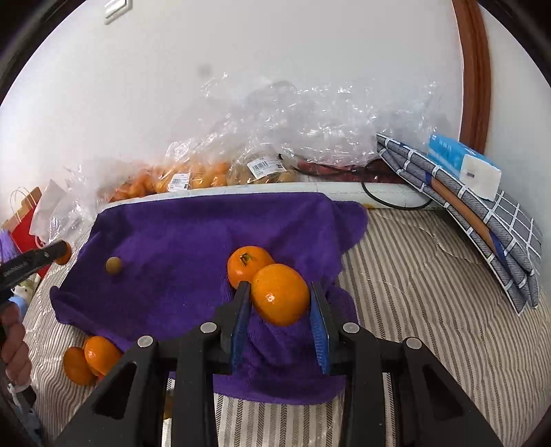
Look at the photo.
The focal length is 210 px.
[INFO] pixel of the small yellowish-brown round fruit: (113, 265)
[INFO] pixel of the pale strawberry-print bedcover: Not in frame
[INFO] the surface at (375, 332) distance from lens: 14.9 centimeters
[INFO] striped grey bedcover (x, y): (430, 309)
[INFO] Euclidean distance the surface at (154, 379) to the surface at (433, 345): 19.4 centimeters
